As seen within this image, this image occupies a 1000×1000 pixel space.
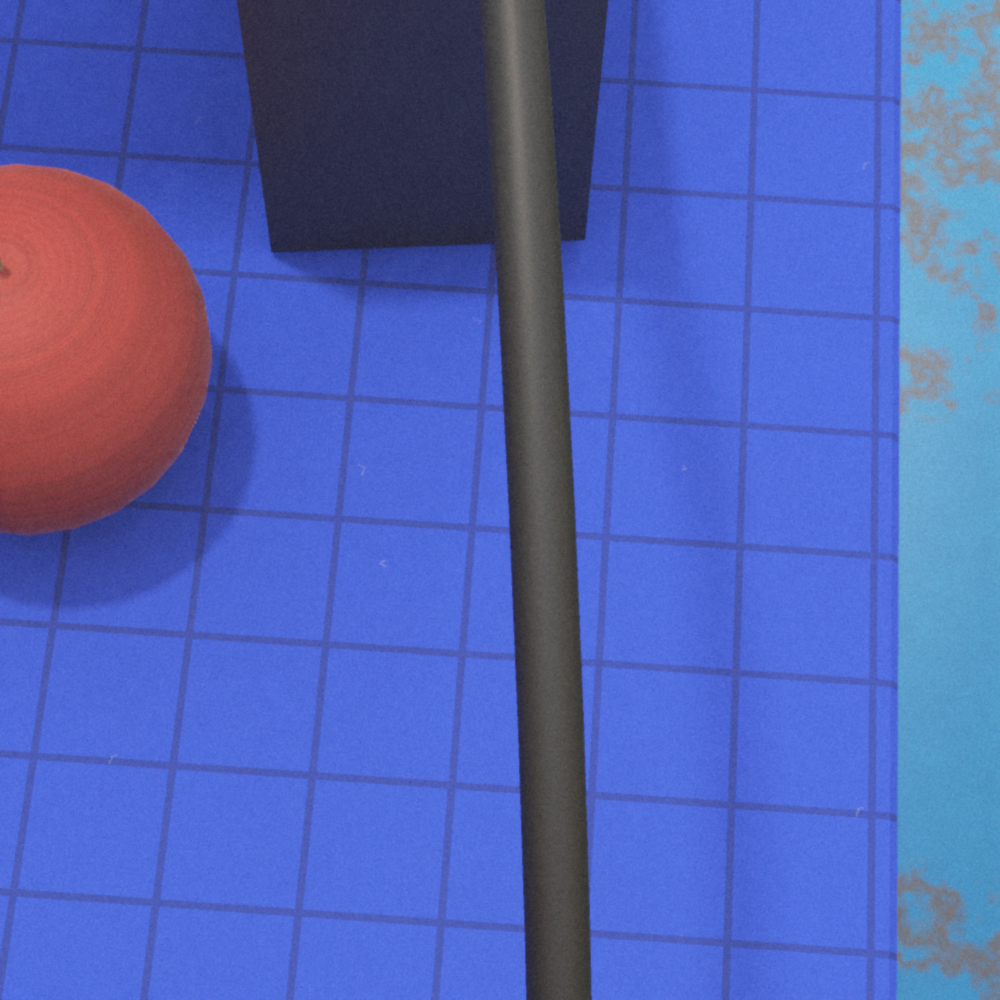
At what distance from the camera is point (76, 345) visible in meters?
0.519

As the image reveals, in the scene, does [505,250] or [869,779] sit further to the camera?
[869,779]

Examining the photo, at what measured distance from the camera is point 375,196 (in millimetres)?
584

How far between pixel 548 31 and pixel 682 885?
18.6cm

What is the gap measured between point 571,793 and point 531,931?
21 millimetres

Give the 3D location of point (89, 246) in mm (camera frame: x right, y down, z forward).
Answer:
(-86, -53, 526)

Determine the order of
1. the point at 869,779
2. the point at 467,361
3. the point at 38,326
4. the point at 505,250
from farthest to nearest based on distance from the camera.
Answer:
the point at 467,361
the point at 869,779
the point at 38,326
the point at 505,250

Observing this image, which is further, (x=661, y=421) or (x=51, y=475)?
(x=661, y=421)

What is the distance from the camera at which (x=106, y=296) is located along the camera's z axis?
1.718 feet

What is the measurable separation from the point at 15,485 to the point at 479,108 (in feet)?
0.427

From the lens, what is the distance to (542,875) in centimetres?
34.7

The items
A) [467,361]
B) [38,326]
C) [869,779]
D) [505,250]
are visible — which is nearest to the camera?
[505,250]

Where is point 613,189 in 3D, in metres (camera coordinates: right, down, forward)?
(0.028, -0.076, 0.617)

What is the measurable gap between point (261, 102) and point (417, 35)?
41mm

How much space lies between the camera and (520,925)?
0.543 metres

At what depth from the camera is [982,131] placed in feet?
4.769

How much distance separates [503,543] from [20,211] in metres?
0.134

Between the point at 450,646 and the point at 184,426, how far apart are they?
7.9 centimetres

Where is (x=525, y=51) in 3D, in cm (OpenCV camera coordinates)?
(0.4, -6.3, 35.1)

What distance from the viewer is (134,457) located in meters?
0.536

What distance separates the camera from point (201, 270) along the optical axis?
60.6 cm

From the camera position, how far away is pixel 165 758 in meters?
0.557
